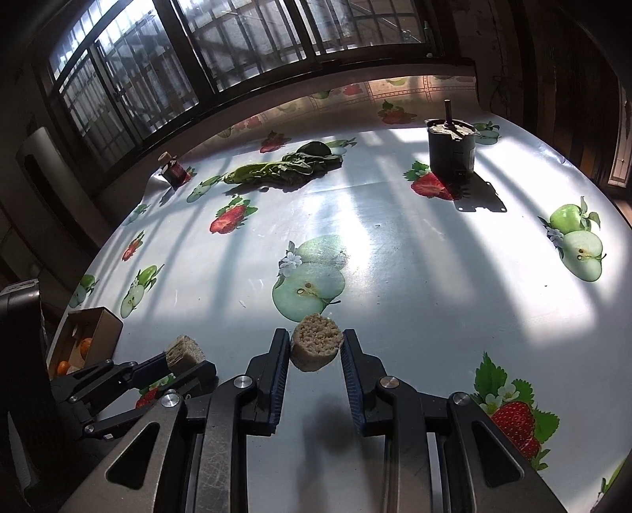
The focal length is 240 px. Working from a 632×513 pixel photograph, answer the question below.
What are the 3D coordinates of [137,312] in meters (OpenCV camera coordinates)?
(-0.226, 0.052, 0.251)

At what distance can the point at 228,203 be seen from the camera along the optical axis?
34.7cm

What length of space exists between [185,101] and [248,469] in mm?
1633

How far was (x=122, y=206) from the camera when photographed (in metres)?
1.43

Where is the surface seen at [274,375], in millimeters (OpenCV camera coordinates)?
(-14, 37, 81)

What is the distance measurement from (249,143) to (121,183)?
1.50 m

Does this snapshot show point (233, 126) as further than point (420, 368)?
Yes

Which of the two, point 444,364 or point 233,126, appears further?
point 233,126

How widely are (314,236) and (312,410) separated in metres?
0.16

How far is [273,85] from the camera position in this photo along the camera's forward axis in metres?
0.88

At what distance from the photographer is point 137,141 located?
3.794 feet

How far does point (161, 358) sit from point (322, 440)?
0.13 metres

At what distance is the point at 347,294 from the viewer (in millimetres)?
181

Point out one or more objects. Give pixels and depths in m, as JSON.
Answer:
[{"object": "round beige chunk", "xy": [316, 343], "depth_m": 0.108}]

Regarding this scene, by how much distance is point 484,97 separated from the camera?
31.3cm

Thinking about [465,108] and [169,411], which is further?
[465,108]

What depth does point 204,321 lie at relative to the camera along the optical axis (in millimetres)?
205

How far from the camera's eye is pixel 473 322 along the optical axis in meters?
0.13
